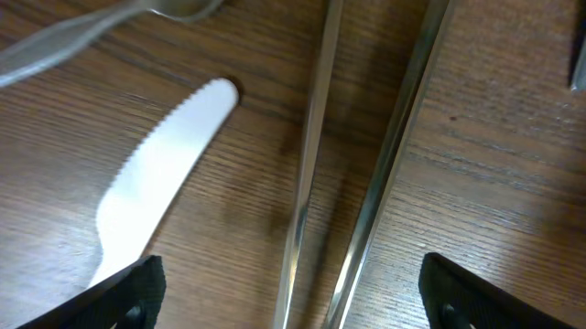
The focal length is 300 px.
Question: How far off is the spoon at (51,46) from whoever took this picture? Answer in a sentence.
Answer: The camera sees the spoon at (51,46) at a depth of 0.101 m.

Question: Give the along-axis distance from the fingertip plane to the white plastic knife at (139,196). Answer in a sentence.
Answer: The axial distance from the jaws to the white plastic knife at (139,196) is 0.025 m.

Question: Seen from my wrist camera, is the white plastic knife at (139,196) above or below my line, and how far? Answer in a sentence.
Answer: Aligning the fingers with the white plastic knife at (139,196), as seen in the wrist camera, takes a vertical move of 0.012 m up.

